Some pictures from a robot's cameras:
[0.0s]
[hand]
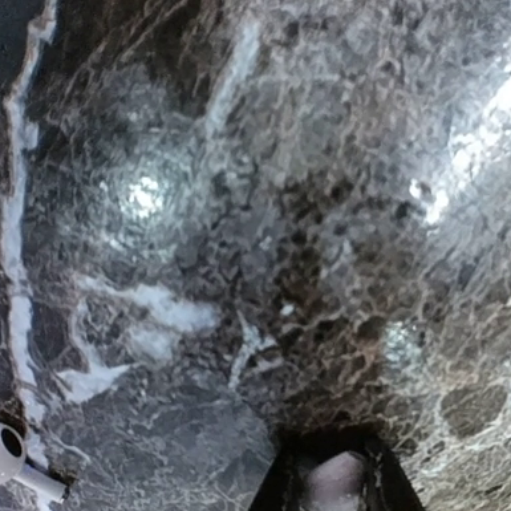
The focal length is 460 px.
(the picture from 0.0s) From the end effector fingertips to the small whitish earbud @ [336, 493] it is 1.2 centimeters.
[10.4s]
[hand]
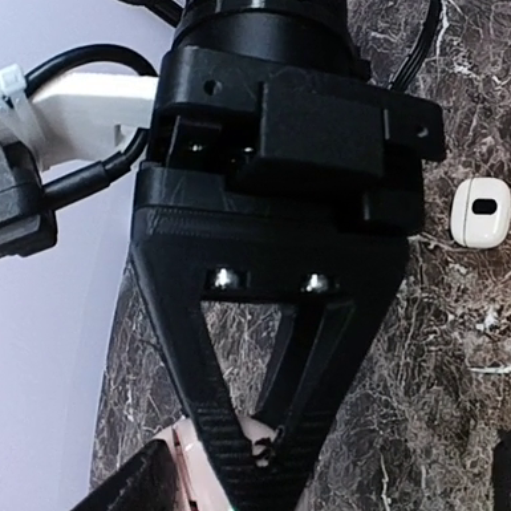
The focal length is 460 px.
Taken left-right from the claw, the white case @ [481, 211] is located 11.1 centimeters to the right.
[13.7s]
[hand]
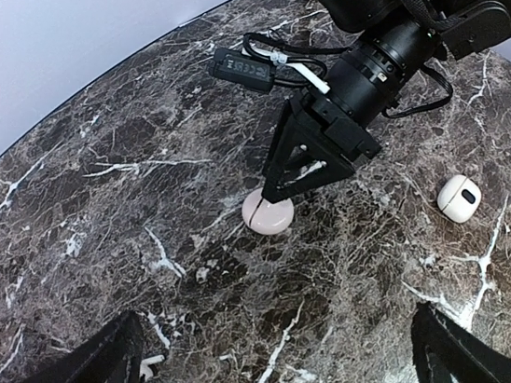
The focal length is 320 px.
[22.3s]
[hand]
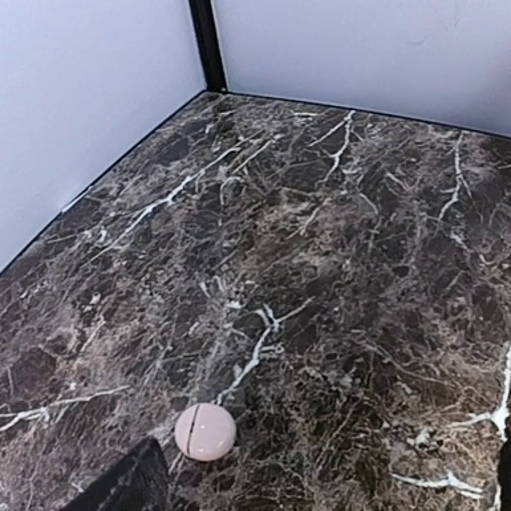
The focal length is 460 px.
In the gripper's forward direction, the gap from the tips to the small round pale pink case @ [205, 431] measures 16.5 centimeters.
